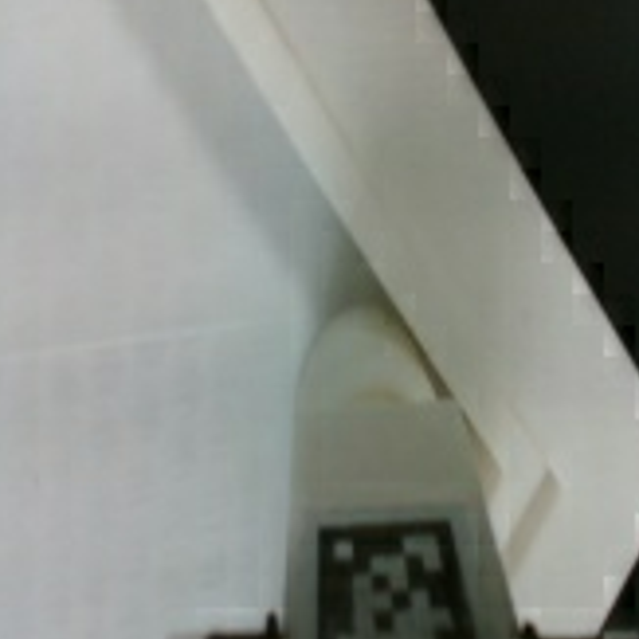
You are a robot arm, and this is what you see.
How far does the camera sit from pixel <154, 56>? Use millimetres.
138

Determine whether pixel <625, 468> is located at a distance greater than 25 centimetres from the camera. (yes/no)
no

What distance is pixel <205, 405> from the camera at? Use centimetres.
14.8

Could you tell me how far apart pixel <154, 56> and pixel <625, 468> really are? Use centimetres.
11.1

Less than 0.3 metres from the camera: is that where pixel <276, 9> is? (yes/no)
yes

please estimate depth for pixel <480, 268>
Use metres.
0.118

